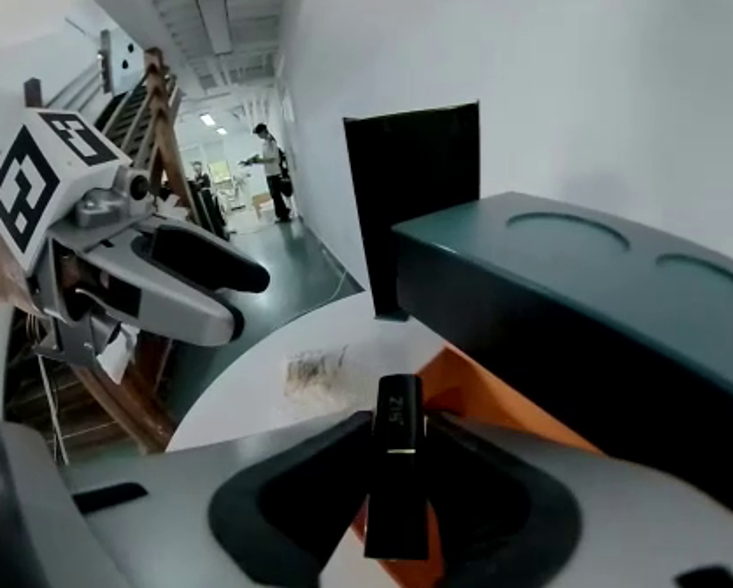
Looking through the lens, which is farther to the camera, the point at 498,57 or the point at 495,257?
the point at 498,57

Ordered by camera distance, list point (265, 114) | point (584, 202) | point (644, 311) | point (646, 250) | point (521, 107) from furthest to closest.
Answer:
point (265, 114) → point (521, 107) → point (584, 202) → point (646, 250) → point (644, 311)

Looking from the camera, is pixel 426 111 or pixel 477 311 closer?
pixel 477 311

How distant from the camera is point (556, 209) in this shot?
17.4cm

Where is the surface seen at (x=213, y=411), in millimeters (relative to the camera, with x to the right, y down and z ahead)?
(-163, 122, 252)

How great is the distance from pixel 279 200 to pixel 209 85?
79.79 inches

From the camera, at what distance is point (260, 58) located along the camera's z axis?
2691 millimetres

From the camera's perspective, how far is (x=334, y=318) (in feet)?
1.183

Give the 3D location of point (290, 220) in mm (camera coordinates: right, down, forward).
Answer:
(-1235, -1172, 4154)

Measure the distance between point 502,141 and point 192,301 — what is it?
0.550 metres

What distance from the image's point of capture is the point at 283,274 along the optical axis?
2.446m

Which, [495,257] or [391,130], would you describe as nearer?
[495,257]

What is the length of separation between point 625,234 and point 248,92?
463.0 cm

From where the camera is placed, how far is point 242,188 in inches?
155.66

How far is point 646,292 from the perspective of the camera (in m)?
0.079

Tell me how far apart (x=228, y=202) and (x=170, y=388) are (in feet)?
11.103

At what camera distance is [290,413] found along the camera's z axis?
0.715 ft

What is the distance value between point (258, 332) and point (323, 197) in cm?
117.2

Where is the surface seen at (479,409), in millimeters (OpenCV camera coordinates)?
(89, 94, 193)

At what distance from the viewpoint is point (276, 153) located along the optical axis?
3591 mm

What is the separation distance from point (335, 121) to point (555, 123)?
1.278 metres

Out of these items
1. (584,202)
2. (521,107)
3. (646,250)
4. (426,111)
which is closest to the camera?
(646,250)

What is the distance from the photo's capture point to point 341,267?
2.287 metres
